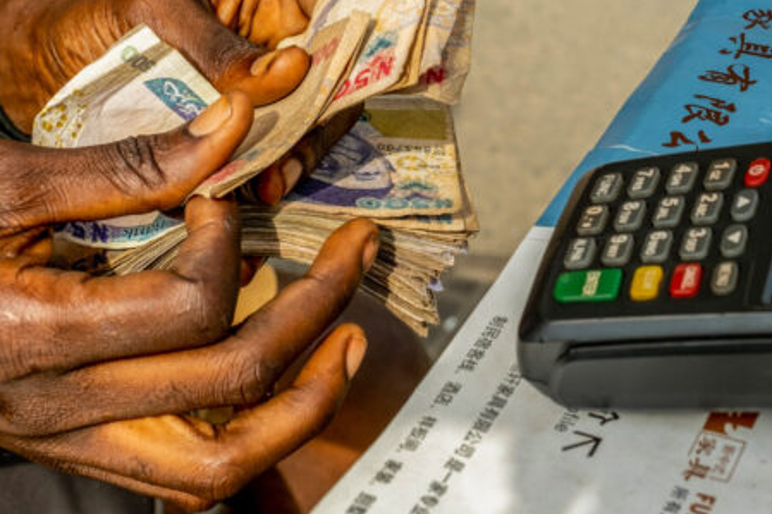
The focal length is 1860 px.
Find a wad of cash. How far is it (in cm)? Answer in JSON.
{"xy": [365, 172], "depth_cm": 57.3}
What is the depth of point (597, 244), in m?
0.505
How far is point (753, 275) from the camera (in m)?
0.472
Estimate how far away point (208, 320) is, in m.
0.503
